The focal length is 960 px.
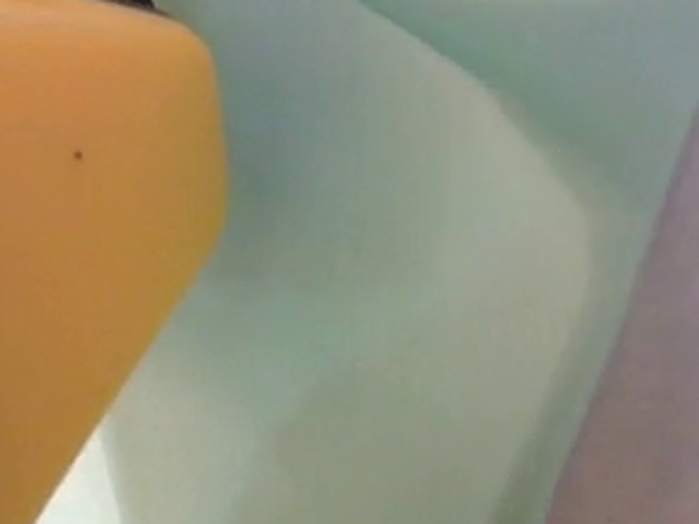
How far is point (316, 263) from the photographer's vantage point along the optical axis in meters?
0.085

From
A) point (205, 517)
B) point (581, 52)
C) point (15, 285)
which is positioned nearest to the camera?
point (15, 285)

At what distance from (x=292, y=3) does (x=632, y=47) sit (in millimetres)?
27

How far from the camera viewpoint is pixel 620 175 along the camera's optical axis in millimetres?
73

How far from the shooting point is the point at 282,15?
0.083m

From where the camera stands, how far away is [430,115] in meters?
0.078

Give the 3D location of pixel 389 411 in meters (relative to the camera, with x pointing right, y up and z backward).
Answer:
(0.003, -0.013, -0.084)

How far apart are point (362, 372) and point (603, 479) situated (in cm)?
2.2

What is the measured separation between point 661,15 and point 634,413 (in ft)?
0.094

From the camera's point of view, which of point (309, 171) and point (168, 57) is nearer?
point (168, 57)

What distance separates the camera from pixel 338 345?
0.278ft

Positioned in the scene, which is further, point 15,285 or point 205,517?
point 205,517

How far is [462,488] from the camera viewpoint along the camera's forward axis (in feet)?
0.270

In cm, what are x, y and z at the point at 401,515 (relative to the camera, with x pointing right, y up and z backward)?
(0.5, -2.3, -8.5)

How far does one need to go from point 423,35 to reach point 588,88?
1.4 cm

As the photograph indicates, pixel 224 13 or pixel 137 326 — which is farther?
pixel 224 13

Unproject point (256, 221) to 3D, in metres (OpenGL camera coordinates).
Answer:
(-0.009, 0.003, -0.087)

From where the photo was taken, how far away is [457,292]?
79 millimetres

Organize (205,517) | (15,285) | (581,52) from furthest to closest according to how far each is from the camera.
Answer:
1. (205,517)
2. (581,52)
3. (15,285)

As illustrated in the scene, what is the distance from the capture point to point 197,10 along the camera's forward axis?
0.284 ft

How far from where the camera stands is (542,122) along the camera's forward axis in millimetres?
75

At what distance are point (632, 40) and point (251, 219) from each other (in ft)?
0.112
